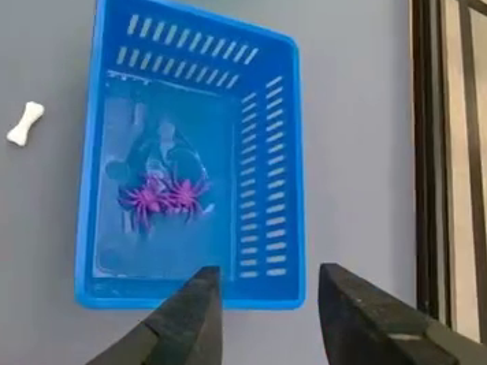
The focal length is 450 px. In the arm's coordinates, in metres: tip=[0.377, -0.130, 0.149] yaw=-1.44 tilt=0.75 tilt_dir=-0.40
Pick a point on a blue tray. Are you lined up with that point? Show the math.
Blue tray: at (267, 149)
Spot straight below the gripper: (125, 317)
Offset right in the image ≈ 0.068 m
Offset up in the image ≈ 0.096 m
Image right, in the arm's axes = (cos(yaw), sin(yaw)) = (cos(-1.44), sin(-1.44)) = (0.130, -0.991)
Image up, in the arm's axes = (-sin(yaw), cos(yaw)) = (0.991, 0.130)
Move = offset right × image right + offset up × image up = 0.068 × (0.130, -0.991) + 0.096 × (0.991, 0.130) = (0.104, -0.055) m
Target = tip + move = (0.377, -0.130) + (0.104, -0.055) = (0.481, -0.185) m
Distance to move = √(0.104² + (-0.055)²) = 0.118 m
Lined up (within 0.02 m)? 0.118 ≥ 0.02, so no
